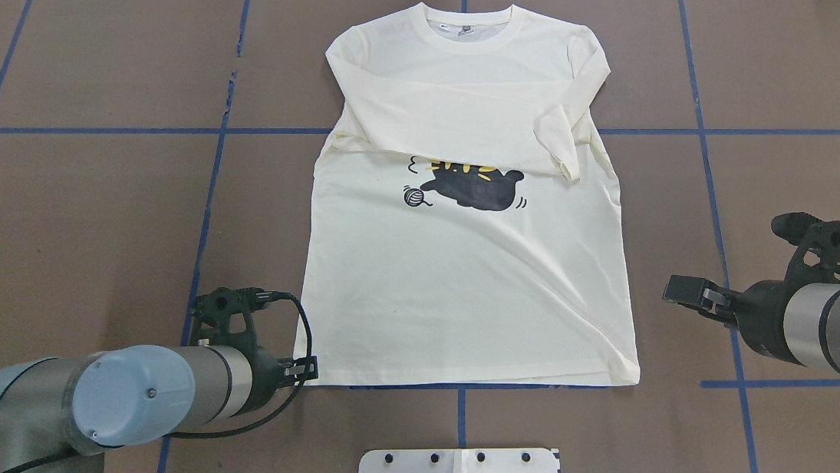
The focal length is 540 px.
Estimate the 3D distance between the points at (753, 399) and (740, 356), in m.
0.059
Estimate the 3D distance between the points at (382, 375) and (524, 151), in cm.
40.3
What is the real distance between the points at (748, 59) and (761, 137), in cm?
15.4
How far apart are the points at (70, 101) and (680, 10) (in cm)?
108.3
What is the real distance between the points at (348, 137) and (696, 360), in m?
0.632
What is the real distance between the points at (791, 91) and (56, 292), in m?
1.221
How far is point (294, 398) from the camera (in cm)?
76.7
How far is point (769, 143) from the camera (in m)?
0.896
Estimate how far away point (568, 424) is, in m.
0.739
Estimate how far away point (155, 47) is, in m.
0.947
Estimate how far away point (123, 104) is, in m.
0.904
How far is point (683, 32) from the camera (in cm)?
97.7
